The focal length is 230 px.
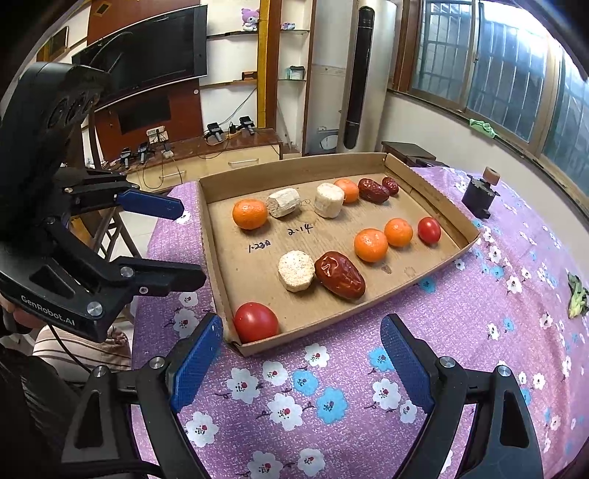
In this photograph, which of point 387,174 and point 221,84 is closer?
point 387,174

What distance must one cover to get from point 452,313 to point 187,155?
1774 millimetres

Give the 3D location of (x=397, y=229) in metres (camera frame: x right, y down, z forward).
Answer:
(0.102, -0.025, 0.225)

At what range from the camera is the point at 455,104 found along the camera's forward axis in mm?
1087

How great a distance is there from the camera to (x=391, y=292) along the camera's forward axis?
0.162 m

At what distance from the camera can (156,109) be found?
52.85 inches

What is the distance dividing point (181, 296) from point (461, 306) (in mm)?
277

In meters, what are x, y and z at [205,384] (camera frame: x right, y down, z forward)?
(-0.067, 0.092, 0.130)

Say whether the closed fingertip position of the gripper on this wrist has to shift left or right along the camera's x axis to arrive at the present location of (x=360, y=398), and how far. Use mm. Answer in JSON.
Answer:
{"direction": "right", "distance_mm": 42}

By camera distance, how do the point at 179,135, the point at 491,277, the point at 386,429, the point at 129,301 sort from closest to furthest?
the point at 129,301
the point at 386,429
the point at 491,277
the point at 179,135

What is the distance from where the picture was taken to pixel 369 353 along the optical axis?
0.529ft

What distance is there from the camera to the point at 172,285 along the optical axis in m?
0.105

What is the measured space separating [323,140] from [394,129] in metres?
0.710

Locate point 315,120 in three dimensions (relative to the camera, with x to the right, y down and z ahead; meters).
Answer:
(0.137, -1.231, 1.841)

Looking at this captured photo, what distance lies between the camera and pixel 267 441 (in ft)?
0.354

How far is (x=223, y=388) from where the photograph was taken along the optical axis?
131mm

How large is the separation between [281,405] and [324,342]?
0.198 ft

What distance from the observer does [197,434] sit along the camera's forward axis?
104 mm

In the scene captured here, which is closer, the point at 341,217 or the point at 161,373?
the point at 161,373

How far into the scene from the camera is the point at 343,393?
0.457 feet

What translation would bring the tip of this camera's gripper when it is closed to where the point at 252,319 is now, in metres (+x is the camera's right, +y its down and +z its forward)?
(-0.034, 0.008, 0.018)

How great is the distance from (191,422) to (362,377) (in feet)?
0.424

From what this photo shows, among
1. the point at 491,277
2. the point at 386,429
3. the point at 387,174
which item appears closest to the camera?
the point at 386,429

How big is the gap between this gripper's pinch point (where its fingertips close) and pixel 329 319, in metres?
0.024

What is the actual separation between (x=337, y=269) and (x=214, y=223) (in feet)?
0.490

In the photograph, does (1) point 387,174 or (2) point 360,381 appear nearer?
(2) point 360,381

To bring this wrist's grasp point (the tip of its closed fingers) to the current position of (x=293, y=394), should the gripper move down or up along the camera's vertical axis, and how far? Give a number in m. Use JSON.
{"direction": "down", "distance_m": 0.061}
